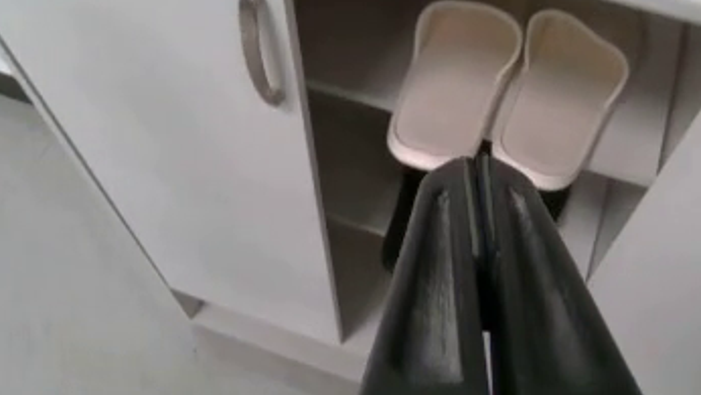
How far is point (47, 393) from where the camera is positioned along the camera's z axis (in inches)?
44.06

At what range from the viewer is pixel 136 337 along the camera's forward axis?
1.153 m

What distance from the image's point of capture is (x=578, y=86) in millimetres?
583

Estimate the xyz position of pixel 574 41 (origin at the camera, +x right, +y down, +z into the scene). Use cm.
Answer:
(20.7, -14.5, 59.8)

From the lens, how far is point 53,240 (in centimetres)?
126.5

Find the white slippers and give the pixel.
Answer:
[515,92]

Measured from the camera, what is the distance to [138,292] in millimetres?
1194

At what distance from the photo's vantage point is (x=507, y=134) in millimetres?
555

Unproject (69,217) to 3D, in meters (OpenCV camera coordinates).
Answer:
(-0.509, 0.038, 1.284)

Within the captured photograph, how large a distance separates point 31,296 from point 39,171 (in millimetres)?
253

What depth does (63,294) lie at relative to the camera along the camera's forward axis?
1210mm

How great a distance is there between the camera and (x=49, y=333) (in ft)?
3.858
